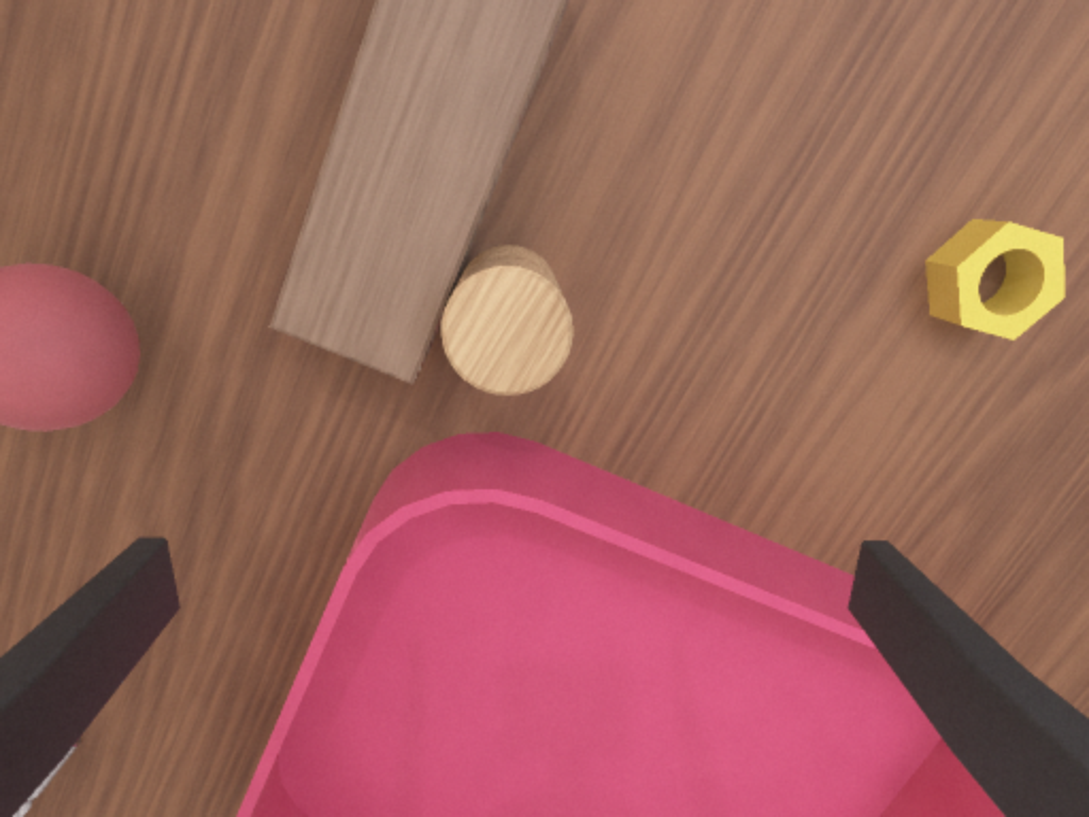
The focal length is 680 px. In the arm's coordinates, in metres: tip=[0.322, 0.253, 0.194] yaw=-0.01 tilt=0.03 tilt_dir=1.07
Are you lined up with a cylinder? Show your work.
Cylinder: pixel (507, 322)
Going straight down, the gripper lands at: (516, 369)
Offset right in the image ≈ -0.003 m
Offset up in the image ≈ 0.014 m
Image right, in the arm's axes = (cos(yaw), sin(yaw)) = (cos(-0.01), sin(-0.01)) = (1.000, -0.010)
Image up, in the arm's axes = (-sin(yaw), cos(yaw)) = (0.010, 1.000)
Move = offset right × image right + offset up × image up = -0.003 × (1.000, -0.010) + 0.014 × (0.010, 1.000) = (-0.003, 0.014) m
New position = tip + move = (0.322, 0.253) + (-0.003, 0.014) = (0.319, 0.267) m
Length of the move = √((-0.003)² + 0.014²) = 0.014 m
Lined up (within 0.02 m)? 0.014 < 0.02, so yes
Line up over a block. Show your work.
Block: pixel (411, 173)
Going straight down, the gripper lands at: (516, 369)
Offset right in the image ≈ -0.032 m
Offset up in the image ≈ 0.055 m
Image right, in the arm's axes = (cos(yaw), sin(yaw)) = (cos(-0.01), sin(-0.01)) = (1.000, -0.010)
Image up, in the arm's axes = (-sin(yaw), cos(yaw)) = (0.010, 1.000)
Move = offset right × image right + offset up × image up = -0.032 × (1.000, -0.010) + 0.055 × (0.010, 1.000) = (-0.031, 0.055) m
New position = tip + move = (0.322, 0.253) + (-0.031, 0.055) = (0.291, 0.308) m
Length of the move = √((-0.031)² + 0.055²) = 0.063 m
Lined up before moving (within 0.02 m)? 0.063 ≥ 0.02, so no
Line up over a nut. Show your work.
Nut: pixel (1017, 290)
Going straight down, the gripper lands at: (516, 369)
Offset right in the image ≈ 0.192 m
Offset up in the image ≈ 0.018 m
Image right, in the arm's axes = (cos(yaw), sin(yaw)) = (cos(-0.01), sin(-0.01)) = (1.000, -0.010)
Image up, in the arm's axes = (-sin(yaw), cos(yaw)) = (0.010, 1.000)
Move = offset right × image right + offset up × image up = 0.192 × (1.000, -0.010) + 0.018 × (0.010, 1.000) = (0.192, 0.016) m
New position = tip + move = (0.322, 0.253) + (0.192, 0.016) = (0.514, 0.269) m
Length of the move = √(0.192² + 0.016²) = 0.193 m
Lined up before moving (within 0.02 m)? 0.193 ≥ 0.02, so no
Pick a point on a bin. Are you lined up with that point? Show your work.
Bin: pixel (590, 664)
Going straight down, the gripper lands at: (516, 369)
Offset right in the image ≈ 0.037 m
Offset up in the image ≈ -0.159 m
Image right, in the arm's axes = (cos(yaw), sin(yaw)) = (cos(-0.01), sin(-0.01)) = (1.000, -0.010)
Image up, in the arm's axes = (-sin(yaw), cos(yaw)) = (0.010, 1.000)
Move = offset right × image right + offset up × image up = 0.037 × (1.000, -0.010) + (-0.159) × (0.010, 1.000) = (0.035, -0.159) m
New position = tip + move = (0.322, 0.253) + (0.035, -0.159) = (0.357, 0.094) m
Length of the move = √(0.035² + (-0.159)²) = 0.163 m
Lined up (within 0.02 m)? 0.163 ≥ 0.02, so no
